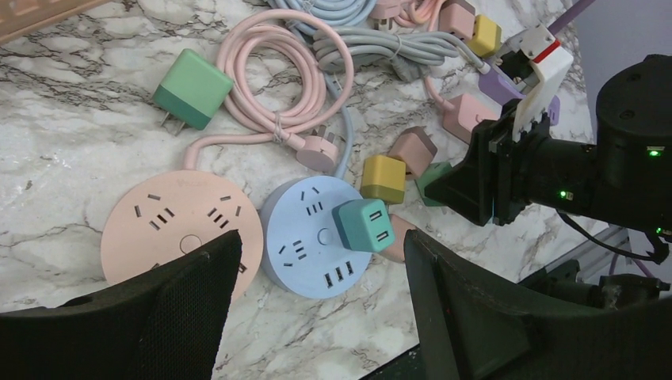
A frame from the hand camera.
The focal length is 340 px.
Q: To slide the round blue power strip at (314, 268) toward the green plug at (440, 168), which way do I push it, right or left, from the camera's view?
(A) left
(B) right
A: (B) right
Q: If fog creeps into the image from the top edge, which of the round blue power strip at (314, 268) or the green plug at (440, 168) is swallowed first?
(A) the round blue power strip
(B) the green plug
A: (B) the green plug
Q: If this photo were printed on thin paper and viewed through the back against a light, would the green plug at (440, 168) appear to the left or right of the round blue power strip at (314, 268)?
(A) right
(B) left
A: (B) left
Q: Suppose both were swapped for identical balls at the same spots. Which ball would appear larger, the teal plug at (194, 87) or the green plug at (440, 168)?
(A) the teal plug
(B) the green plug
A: (A) the teal plug
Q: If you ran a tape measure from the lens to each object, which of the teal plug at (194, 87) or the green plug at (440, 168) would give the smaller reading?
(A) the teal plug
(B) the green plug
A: (A) the teal plug
